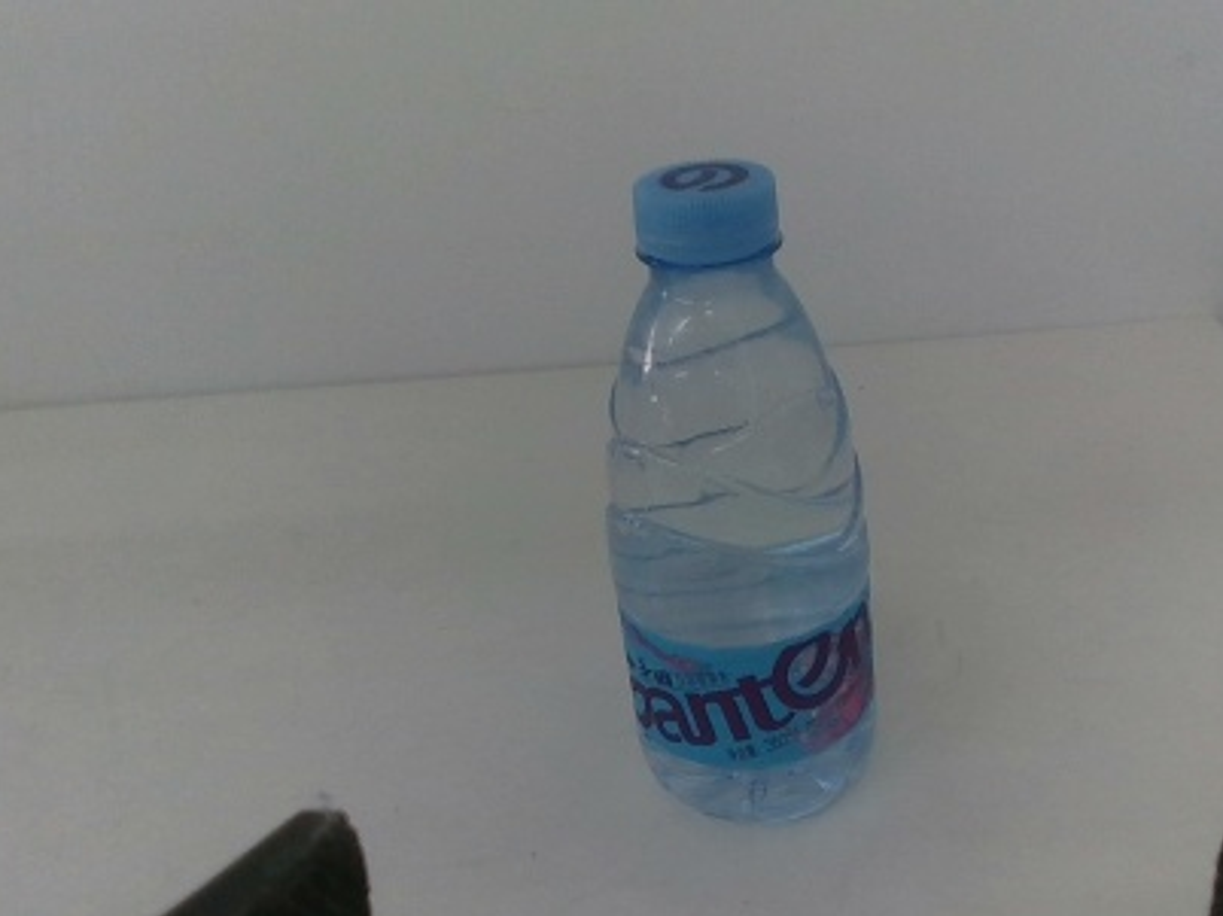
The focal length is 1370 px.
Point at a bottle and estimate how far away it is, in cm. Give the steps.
Location: (737, 546)
Edges: (701, 162), (763, 819)
Span in the image = sqrt((763 - 701)^2 + (819 - 162)^2) = 660 px
Physical span ≈ 16.6 cm
Distance from the camera = focal length * physical span / span in the image = 1370 * 16.6 / 660 = 34.5 cm
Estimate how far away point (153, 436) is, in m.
0.61
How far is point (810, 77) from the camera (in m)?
0.58
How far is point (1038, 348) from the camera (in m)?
0.62
